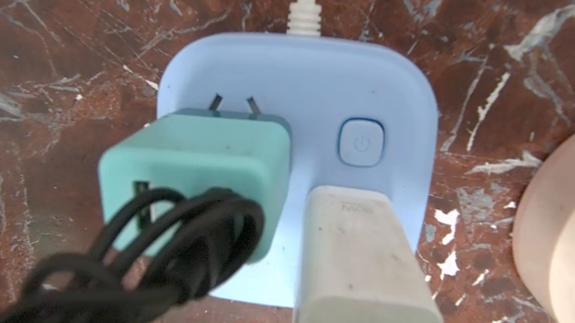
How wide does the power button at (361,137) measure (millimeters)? 15 mm.
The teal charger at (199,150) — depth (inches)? 3.2 in.
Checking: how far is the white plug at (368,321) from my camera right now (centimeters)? 7.7 cm.
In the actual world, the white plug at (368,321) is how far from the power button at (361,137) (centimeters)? 6.1 cm.
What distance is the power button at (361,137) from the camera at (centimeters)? 12.3 cm.
